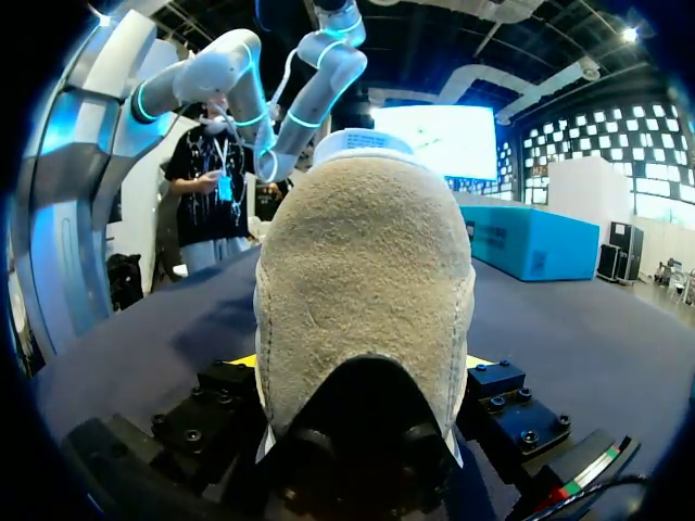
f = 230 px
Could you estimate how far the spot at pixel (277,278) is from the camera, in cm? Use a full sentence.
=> Relative to the camera, the spot at pixel (277,278) sits at a depth of 6.4 centimeters.
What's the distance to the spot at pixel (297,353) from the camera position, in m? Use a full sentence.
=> From the viewpoint of this photo, the spot at pixel (297,353) is 0.059 meters away.
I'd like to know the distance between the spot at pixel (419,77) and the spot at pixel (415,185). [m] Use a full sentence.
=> The vector from the spot at pixel (419,77) to the spot at pixel (415,185) has a length of 5.536 meters.
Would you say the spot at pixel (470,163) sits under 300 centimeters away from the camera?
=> yep
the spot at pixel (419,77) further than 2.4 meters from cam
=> yep
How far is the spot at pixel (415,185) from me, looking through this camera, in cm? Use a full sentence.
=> Along the camera's viewing axis, the spot at pixel (415,185) is 6.7 centimeters out.
